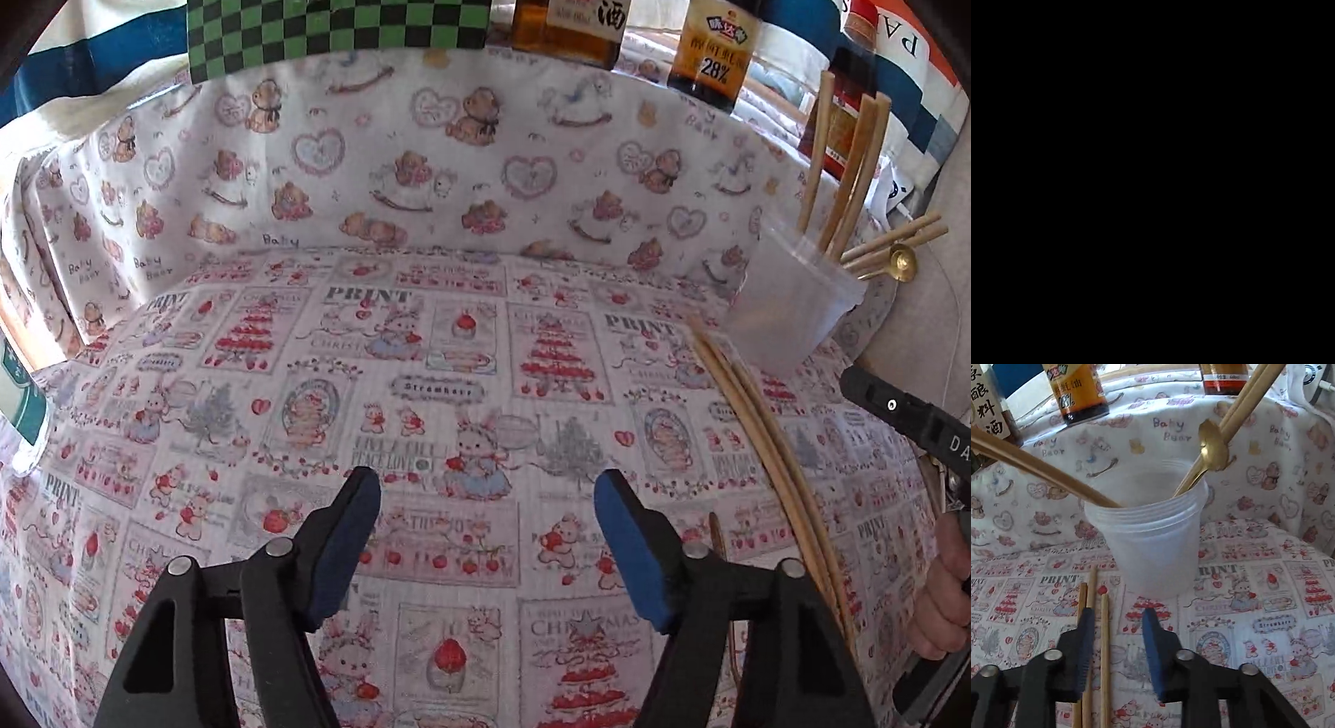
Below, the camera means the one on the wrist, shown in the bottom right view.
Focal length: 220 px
Give me the range from the camera to the gold spoon at (1214, 443). In cm, please. Format: JSON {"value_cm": 10.7}
In terms of depth, which comes first from the camera: the surface at (986, 632) or the translucent plastic cup at (1152, 546)? Format: JSON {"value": "translucent plastic cup at (1152, 546)"}
How far from the camera would you say the surface at (1117, 533) is, in cm? Format: JSON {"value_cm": 14.4}
Give me the depth of the surface at (1160, 638). In cm, please. Format: JSON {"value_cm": 8.9}
I want to know how far the surface at (1065, 607) is from the camera. In cm, please. Format: JSON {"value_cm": 20.6}
What is the depth value of the surface at (1281, 629), in cm? Format: JSON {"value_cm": 15.4}
Camera distance of the surface at (1096, 511), in cm? Format: JSON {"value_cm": 14.0}
depth of the surface at (1264, 628)
In cm, please. Format: JSON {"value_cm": 15.9}
